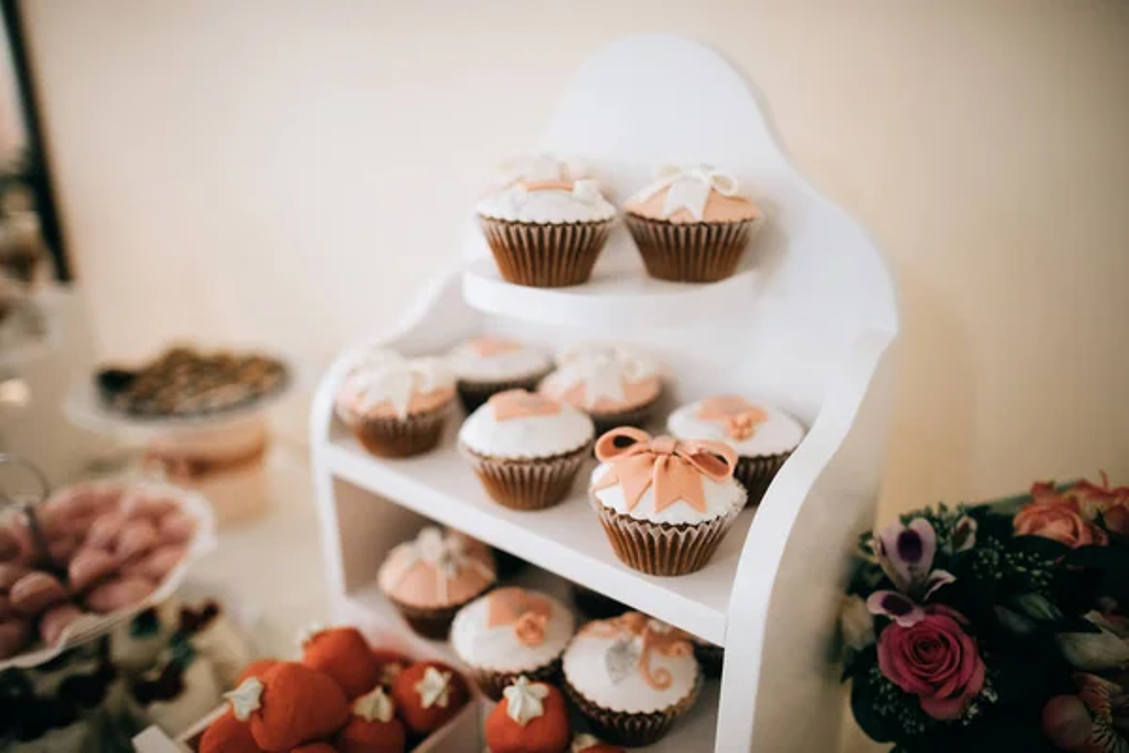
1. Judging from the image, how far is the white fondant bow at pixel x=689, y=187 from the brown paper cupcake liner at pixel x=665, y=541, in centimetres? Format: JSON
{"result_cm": 18.1}
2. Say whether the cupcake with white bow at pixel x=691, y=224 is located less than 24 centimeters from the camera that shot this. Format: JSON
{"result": false}
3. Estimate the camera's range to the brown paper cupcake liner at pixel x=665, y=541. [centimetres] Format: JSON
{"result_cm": 43.2}
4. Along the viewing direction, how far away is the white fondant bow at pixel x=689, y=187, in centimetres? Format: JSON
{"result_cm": 47.7}
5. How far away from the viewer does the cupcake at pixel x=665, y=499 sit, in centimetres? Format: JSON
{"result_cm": 42.8}
